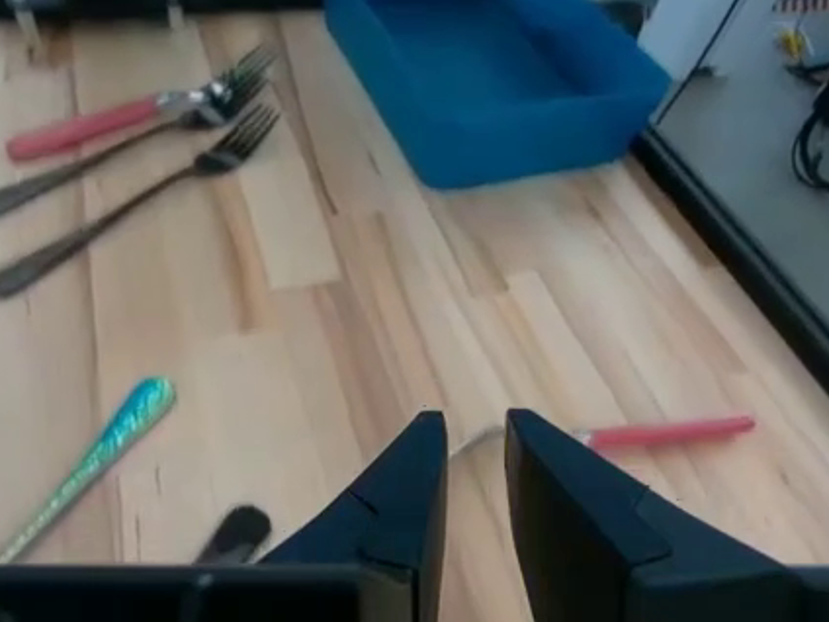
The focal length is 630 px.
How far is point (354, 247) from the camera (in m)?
0.39
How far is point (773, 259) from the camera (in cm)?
41.7
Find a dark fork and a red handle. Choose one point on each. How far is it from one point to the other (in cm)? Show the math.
Dark fork: at (233, 151), depth ≈ 41.7 cm
Red handle: at (67, 133), depth ≈ 40.1 cm
Offset in the image plane ≈ 10.2 cm
Depth offset = 41.7 - 40.1 = 1.6 cm
Distance = sqrt(offset in the image plane^2 + depth offset^2) = sqrt(10.2^2 + 1.6^2) = 10.3 cm
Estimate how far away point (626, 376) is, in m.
0.36
